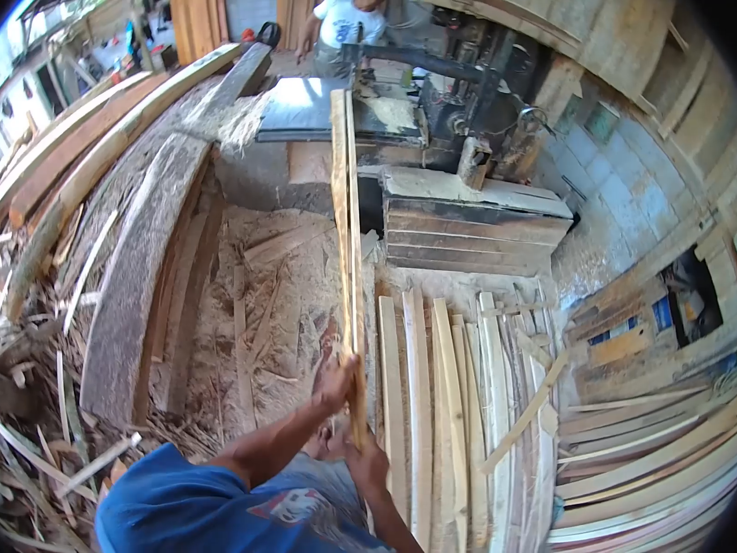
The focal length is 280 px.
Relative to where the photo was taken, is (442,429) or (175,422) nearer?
(175,422)

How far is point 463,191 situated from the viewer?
4.313 feet

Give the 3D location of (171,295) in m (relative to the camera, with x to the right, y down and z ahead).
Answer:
(-0.939, 0.086, 1.113)

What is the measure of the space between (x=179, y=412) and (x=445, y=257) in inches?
68.31

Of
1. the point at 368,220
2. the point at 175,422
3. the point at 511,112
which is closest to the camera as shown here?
the point at 175,422

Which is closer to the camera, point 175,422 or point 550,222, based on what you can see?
point 175,422

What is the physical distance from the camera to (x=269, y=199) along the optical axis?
1.612 m

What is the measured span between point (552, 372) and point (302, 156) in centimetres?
202.6

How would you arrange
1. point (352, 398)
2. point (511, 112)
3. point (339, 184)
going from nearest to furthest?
point (352, 398), point (339, 184), point (511, 112)

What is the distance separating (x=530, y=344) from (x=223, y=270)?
6.454 ft

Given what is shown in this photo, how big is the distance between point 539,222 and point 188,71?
277.0 cm

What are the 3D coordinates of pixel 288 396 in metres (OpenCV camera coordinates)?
(-0.386, 0.586, 1.259)

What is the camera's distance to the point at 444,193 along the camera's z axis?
131.3cm

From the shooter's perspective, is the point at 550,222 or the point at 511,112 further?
the point at 550,222

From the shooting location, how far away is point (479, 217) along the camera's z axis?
4.430 ft

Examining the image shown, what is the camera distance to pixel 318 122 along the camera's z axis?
1156mm

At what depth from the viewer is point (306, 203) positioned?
1633mm

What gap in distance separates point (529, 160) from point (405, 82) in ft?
2.868

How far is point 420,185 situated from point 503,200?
0.450 m

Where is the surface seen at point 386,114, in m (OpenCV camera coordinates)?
(0.099, -0.803, 1.237)

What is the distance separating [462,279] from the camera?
1.888m

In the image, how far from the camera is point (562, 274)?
178.2 centimetres

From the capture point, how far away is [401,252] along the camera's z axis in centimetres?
166.3
